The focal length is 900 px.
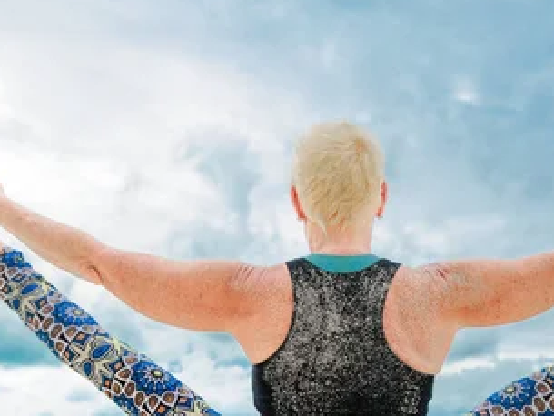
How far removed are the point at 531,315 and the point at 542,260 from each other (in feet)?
0.63

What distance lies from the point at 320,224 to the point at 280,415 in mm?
643

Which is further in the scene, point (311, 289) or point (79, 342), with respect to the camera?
point (79, 342)

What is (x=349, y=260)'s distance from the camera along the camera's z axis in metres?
2.92

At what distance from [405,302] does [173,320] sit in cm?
78

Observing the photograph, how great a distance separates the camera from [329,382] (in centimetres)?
281

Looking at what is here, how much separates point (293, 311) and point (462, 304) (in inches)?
22.6

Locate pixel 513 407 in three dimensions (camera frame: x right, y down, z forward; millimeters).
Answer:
(879, 744, 3242)

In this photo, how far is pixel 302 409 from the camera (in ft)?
9.32

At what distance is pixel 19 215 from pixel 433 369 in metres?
1.72

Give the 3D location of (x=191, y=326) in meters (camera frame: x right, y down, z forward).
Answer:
(-0.29, 0.40, 3.02)

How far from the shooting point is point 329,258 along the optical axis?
293 cm

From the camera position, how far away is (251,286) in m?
2.93

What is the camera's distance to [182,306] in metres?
2.98

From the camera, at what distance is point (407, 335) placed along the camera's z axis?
287cm

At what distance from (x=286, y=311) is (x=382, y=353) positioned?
336mm

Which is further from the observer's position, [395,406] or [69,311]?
[69,311]

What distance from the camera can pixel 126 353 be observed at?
340 centimetres

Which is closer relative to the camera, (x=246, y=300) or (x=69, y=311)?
(x=246, y=300)

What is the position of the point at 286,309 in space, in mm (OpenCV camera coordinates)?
(29, 327, 2866)

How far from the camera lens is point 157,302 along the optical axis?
3013 mm
